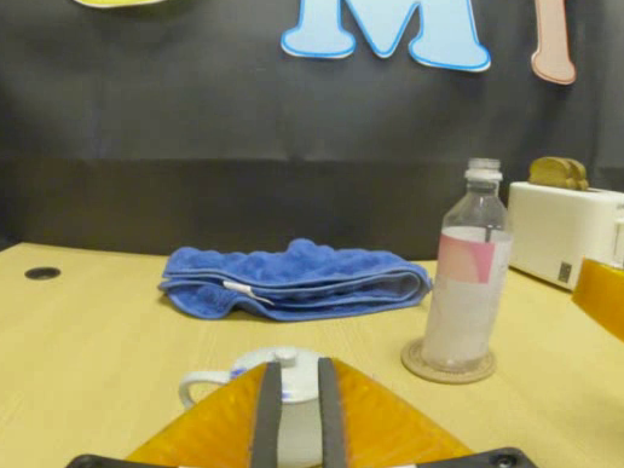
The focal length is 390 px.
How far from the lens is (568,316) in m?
0.419

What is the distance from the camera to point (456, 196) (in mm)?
661

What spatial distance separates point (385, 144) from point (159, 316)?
0.460 meters

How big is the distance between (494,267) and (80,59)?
2.268ft

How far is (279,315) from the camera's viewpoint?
18.00 inches

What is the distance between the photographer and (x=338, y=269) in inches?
21.37

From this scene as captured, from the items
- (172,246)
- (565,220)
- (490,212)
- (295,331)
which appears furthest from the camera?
(172,246)

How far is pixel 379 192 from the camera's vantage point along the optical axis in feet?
2.112

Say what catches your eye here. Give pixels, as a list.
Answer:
- teapot (295, 411)
- lid (283, 359)

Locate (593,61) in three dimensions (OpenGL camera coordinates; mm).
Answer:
(567, 363, -540)

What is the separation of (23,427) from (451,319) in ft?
1.201

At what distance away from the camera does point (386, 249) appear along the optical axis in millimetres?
674

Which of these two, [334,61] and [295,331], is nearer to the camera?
[295,331]

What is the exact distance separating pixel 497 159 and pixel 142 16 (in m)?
0.702

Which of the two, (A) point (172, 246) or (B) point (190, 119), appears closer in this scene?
(B) point (190, 119)

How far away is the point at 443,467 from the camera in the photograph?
0.075 metres

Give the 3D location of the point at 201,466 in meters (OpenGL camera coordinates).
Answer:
(-0.027, -0.069, -0.081)

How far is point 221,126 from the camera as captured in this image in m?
0.581
